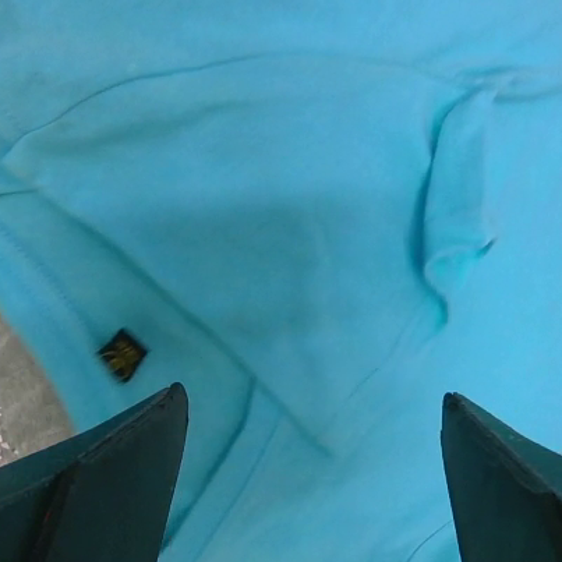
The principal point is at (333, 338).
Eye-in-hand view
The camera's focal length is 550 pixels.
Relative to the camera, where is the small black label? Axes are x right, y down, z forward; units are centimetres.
(-8.3, 0.7, 21.4)
